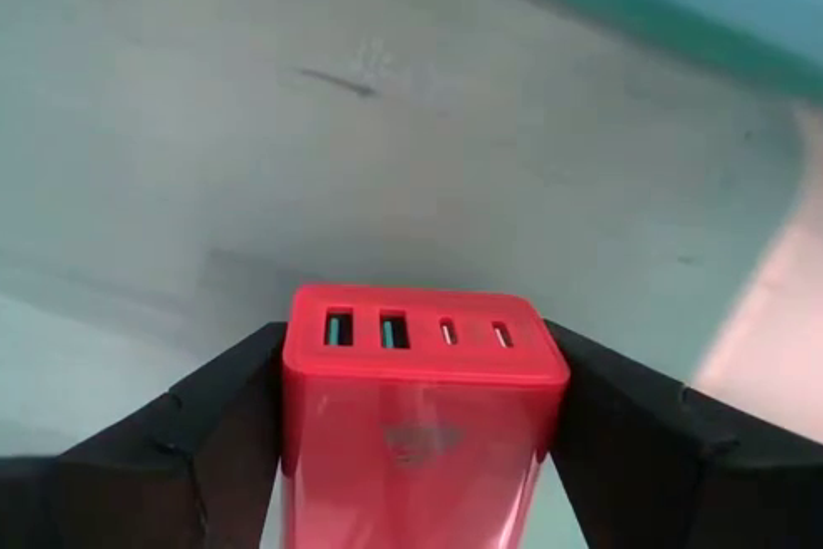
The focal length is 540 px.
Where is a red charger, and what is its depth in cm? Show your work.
Location: (425, 370)
Edges: (285, 416), (556, 416)
Size in the image = 556 − 285 = 271 px
True size ≈ 4.2 cm
Depth = focal length × true size ÷ size in the image = 540 × 4.2 ÷ 271 = 8.4 cm
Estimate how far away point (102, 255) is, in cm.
10.8
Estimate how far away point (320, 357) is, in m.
0.08
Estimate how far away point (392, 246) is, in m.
0.11
